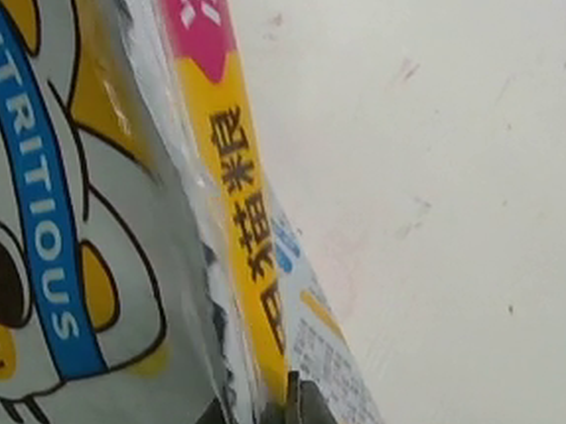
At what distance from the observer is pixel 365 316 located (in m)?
0.441

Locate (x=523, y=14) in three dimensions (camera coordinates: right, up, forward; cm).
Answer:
(14.9, 12.1, 49.0)

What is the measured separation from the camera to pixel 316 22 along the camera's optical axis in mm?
437

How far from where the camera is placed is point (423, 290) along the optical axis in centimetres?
45.6

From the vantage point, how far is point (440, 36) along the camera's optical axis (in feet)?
1.532

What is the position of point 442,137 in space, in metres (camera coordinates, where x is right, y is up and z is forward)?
(0.095, 0.044, 0.464)

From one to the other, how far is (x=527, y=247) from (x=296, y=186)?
0.161 meters

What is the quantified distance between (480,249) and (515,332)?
0.059 m

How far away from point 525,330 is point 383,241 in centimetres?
11.7

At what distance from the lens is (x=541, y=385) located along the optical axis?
48.5 cm

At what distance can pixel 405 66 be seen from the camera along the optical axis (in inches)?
17.99

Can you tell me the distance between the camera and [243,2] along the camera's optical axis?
1.385 ft

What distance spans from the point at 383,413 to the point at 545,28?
261 mm

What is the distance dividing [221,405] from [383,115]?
0.343 meters

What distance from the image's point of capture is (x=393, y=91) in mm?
453

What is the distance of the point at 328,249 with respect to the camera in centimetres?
43.4

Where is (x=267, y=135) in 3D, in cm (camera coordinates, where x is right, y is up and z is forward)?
(-0.8, 4.0, 42.3)

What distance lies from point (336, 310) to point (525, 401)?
14.8 cm
